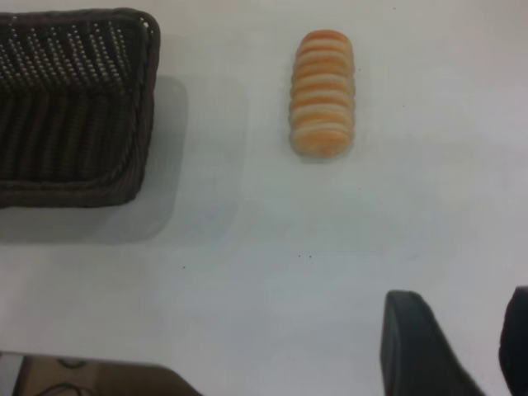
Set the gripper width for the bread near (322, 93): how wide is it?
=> About 0.062 metres.
